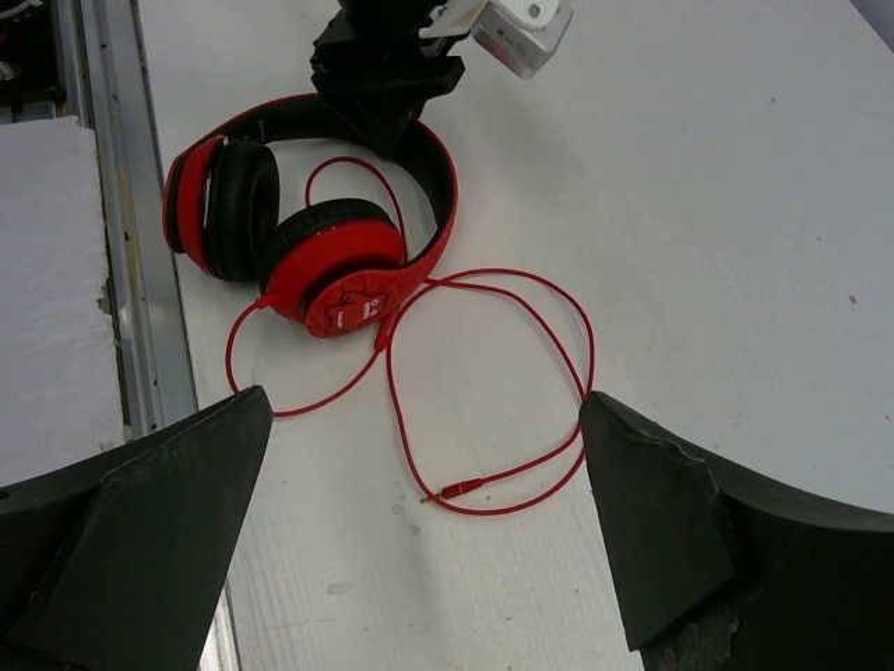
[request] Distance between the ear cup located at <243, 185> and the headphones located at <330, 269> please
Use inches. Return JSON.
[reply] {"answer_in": 3.0}
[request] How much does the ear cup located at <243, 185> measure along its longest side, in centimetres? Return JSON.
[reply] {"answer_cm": 8.3}
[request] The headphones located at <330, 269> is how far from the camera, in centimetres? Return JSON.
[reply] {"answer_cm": 29.9}
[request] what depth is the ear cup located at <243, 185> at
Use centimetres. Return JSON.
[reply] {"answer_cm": 31.4}
